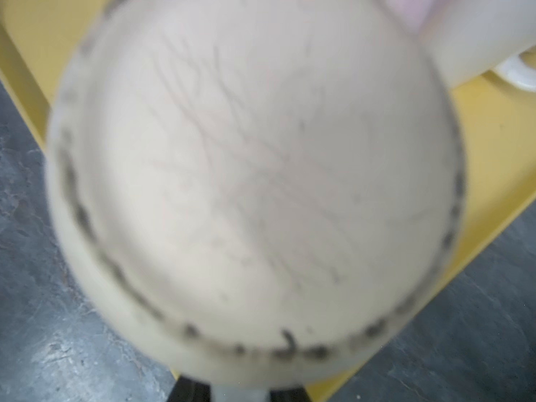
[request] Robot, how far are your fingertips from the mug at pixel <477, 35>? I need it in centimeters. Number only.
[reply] 18.0
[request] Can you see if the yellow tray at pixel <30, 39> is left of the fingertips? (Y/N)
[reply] Y
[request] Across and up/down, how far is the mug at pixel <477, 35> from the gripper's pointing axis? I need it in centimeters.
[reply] 12.0 right and 10.8 up
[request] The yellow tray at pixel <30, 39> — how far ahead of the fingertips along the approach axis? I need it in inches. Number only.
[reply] 3.9
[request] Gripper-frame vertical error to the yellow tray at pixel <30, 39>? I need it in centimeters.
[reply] 10.8 up
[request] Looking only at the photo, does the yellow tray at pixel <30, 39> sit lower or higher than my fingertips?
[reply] higher
